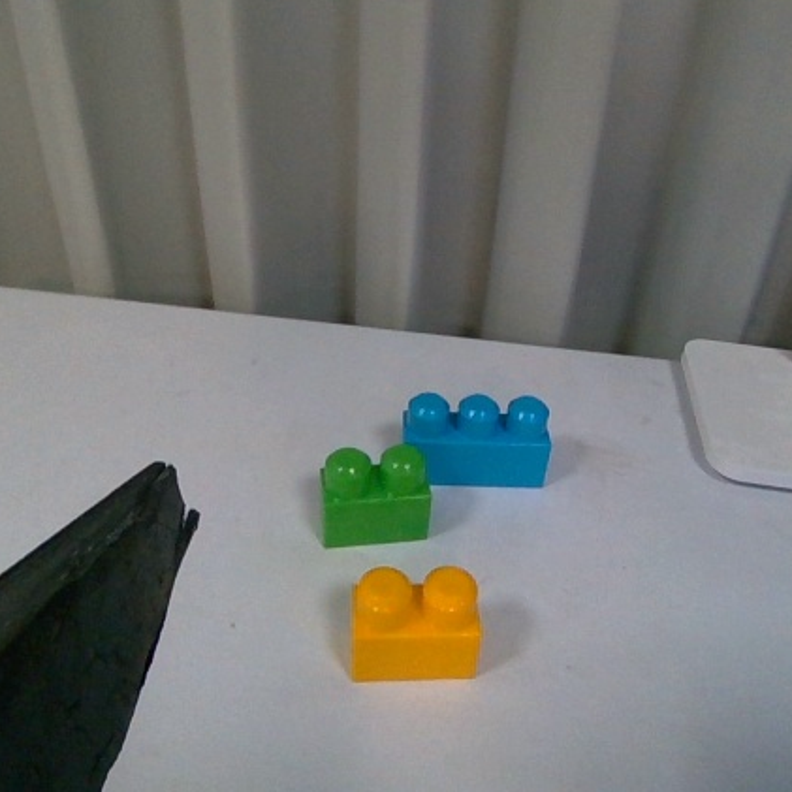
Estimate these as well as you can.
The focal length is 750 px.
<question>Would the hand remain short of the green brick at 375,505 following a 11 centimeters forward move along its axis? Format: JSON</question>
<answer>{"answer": true}</answer>
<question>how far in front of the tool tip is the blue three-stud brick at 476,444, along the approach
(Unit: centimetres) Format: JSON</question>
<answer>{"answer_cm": 31.0}</answer>
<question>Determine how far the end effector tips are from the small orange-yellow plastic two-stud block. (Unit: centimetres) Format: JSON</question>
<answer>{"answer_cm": 28.7}</answer>
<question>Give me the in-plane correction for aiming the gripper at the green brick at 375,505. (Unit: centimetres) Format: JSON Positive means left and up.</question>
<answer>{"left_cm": 3.2, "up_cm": -22.9}</answer>
